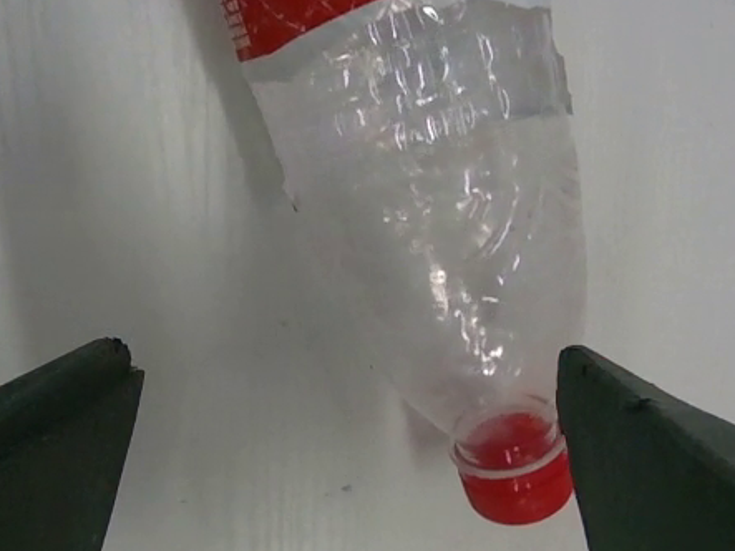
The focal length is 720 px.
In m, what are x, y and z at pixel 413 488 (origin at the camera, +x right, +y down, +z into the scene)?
(0.015, 0.070, 0.234)

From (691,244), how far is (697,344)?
39mm

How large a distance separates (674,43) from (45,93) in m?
0.183

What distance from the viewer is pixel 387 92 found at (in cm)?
14.6

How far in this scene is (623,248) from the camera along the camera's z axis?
0.778 feet

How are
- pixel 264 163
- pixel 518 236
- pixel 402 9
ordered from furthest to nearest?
pixel 264 163 → pixel 518 236 → pixel 402 9

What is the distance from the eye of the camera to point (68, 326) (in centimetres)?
18.5

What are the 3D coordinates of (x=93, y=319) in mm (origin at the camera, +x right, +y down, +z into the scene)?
(-71, 12, 187)

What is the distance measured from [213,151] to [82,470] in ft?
0.304

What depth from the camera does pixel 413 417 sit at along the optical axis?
22.7cm

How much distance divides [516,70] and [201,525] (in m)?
0.155

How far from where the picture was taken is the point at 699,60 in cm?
22.8

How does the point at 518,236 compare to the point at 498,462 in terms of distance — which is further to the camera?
the point at 498,462

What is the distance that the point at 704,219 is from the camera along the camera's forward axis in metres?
0.246

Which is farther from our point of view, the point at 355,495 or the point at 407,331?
the point at 355,495

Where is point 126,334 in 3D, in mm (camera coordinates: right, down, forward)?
(-64, 16, 191)

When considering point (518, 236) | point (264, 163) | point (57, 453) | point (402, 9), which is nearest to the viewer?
point (57, 453)

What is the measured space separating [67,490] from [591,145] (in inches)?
6.95

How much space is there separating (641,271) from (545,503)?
90mm

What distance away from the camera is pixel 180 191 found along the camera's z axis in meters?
0.186

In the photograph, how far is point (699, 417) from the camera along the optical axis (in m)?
0.098

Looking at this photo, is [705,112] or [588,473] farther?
[705,112]

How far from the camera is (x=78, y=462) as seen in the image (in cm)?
11.8
